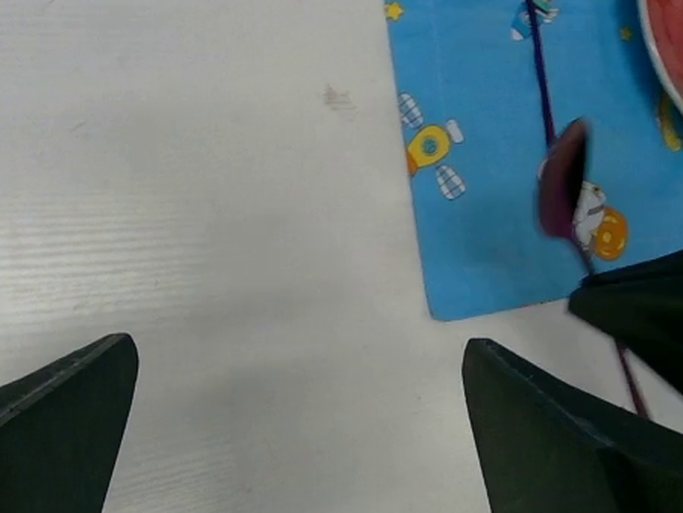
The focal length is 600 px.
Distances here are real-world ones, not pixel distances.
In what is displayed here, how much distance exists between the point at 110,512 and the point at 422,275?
0.651ft

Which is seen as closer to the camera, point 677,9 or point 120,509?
point 120,509

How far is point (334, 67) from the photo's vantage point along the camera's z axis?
32.6cm

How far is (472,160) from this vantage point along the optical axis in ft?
1.170

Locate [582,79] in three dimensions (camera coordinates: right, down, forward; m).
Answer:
(0.158, -0.116, 0.398)

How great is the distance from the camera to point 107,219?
0.270 meters

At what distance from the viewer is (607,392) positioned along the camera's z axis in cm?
38.5

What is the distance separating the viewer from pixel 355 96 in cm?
33.0

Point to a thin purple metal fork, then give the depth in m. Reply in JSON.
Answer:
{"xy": [533, 14], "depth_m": 0.386}

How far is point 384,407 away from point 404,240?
0.302ft

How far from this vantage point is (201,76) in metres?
0.295

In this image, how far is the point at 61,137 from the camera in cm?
26.5

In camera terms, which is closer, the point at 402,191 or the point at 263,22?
the point at 263,22

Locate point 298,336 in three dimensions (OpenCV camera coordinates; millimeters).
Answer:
(-22, 41, 302)

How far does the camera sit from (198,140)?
291mm

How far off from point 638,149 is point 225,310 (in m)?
0.305

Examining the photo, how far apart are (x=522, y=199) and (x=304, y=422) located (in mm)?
190
